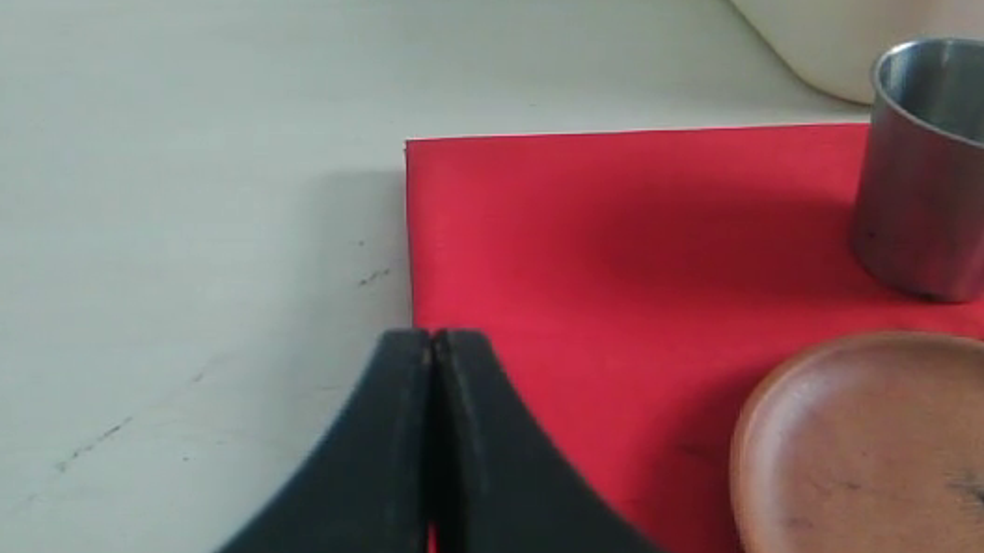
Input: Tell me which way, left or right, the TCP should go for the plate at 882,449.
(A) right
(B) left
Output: A
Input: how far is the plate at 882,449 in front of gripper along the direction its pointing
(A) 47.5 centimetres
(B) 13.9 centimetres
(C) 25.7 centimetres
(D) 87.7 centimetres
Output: B
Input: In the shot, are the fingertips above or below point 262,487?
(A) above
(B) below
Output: A
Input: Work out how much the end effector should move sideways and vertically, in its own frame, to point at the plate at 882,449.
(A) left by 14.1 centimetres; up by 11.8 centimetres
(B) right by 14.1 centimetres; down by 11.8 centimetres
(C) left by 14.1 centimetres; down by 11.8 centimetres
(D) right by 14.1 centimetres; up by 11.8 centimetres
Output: B
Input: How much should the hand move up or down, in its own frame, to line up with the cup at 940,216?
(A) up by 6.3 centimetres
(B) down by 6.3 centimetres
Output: B
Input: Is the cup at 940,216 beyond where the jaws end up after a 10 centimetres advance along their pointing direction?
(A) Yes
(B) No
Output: A
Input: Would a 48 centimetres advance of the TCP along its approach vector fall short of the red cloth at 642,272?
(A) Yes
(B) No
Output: B
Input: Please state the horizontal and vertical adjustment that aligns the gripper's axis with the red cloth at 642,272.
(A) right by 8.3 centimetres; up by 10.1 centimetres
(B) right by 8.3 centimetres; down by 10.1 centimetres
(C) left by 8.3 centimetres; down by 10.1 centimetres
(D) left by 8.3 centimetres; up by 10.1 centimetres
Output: B
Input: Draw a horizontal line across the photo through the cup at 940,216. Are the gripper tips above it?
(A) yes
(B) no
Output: B
